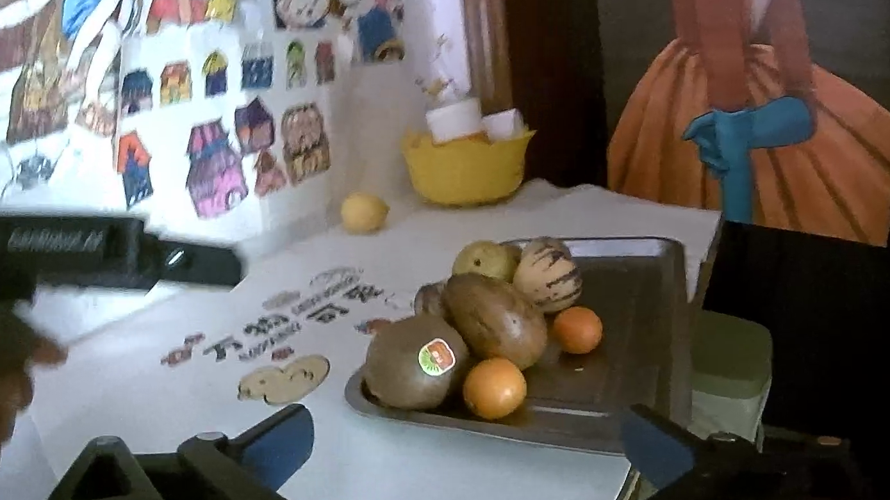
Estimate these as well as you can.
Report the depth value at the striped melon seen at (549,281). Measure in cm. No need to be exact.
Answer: 36 cm.
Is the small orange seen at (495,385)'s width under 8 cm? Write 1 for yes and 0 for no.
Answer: 1
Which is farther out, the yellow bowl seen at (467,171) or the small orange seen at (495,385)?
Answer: The yellow bowl.
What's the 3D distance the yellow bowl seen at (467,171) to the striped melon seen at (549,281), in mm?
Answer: 344 mm.
